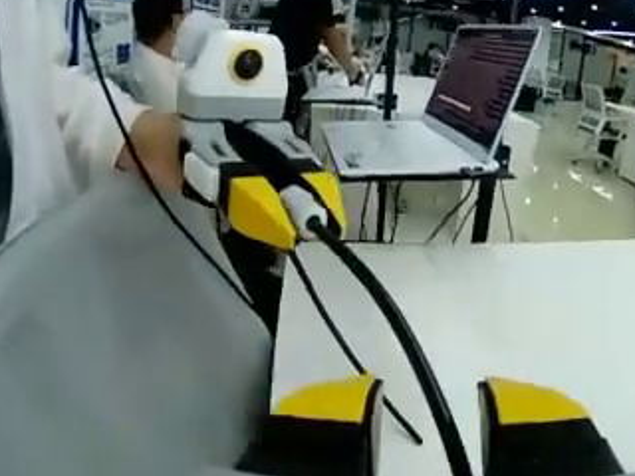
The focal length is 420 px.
Operator: What's the distance from my viewpoint to the spot at pixel column 550, row 399?
Robot: 85 mm
Operator: Which is at less depth: the spot at pixel column 568, row 215 or the spot at pixel column 167, row 282?
Robot: the spot at pixel column 167, row 282
Operator: Can you tell how far the spot at pixel column 463, row 391 is from the camera?
Robot: 408 mm
Operator: Is the spot at pixel column 302, row 250 farther from the camera than the spot at pixel column 614, row 211? (yes/no)
Robot: no
Operator: What's the 3D distance the spot at pixel column 213, row 157 to the spot at pixel column 463, row 391?
Robot: 347 mm
Operator: Could you work out the distance between the spot at pixel column 550, row 399 and the spot at pixel column 302, row 250?
Robot: 606 mm
Operator: Along the viewing direction, how far away is the spot at pixel column 213, row 157?
Robot: 226 mm
Operator: Calculate the distance from the spot at pixel column 568, row 215 to the spot at pixel column 614, row 211.
Robot: 528 mm
